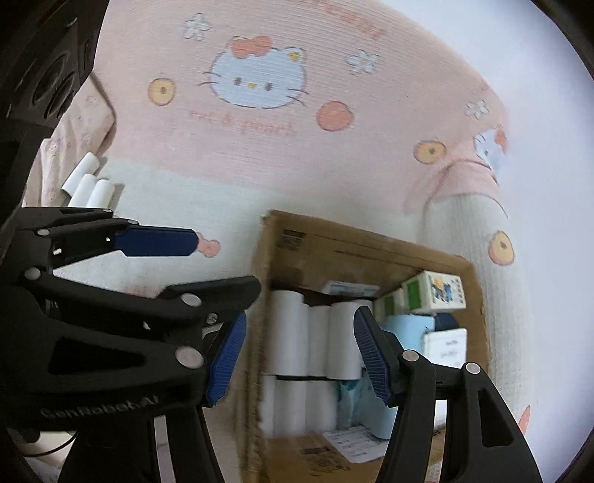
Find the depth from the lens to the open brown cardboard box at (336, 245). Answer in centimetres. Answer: 22.1 cm.
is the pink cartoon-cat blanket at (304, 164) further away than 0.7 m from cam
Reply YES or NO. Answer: NO.
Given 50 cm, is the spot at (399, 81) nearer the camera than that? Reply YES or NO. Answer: YES.
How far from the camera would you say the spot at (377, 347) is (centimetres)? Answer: 8.2 cm.
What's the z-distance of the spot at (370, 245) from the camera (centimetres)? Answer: 22.2 cm.
